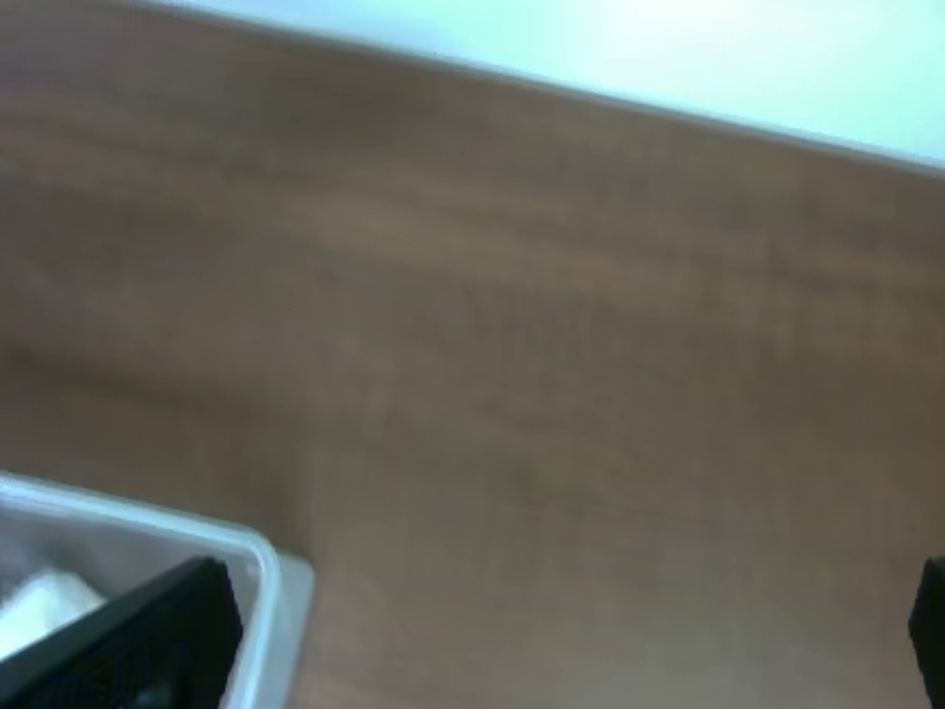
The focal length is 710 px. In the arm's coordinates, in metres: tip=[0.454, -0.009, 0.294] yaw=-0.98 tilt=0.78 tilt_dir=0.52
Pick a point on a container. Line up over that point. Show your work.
Container: at (98, 543)
Where the gripper would land: (525, 589)
Error right in the picture: about -0.229 m
Error up in the picture: about 0.019 m
Picture right, in the arm's axes = (cos(yaw), sin(yaw)) = (cos(-0.98), sin(-0.98)) = (0.557, -0.830)
Picture up, in the arm's axes = (-sin(yaw), cos(yaw)) = (0.830, 0.557)
Move = error right * picture right + error up * picture up = -0.229 * (0.557, -0.830) + 0.019 * (0.830, 0.557) = (-0.112, 0.201) m
New position = tip + move = (0.454, -0.009) + (-0.112, 0.201) = (0.342, 0.192) m
Length of the move = sqrt((-0.112)^2 + 0.201^2) = 0.230 m
Already lined up (within 0.02 m)? 0.230 >= 0.02, so no
